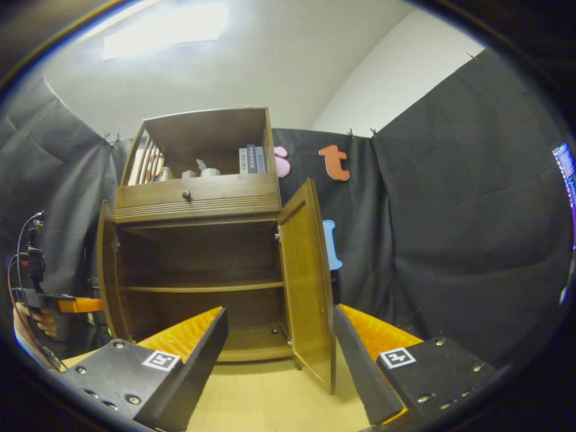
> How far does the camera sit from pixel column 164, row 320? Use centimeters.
That's 68.5 centimeters.
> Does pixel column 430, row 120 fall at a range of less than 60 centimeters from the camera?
no
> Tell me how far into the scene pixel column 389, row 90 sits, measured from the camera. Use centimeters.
It's roughly 126.1 centimeters from the lens.
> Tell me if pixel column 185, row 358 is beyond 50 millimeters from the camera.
yes
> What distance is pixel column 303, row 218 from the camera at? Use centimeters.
Around 40.0 centimeters.
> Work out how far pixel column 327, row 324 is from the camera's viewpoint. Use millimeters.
301 millimeters.
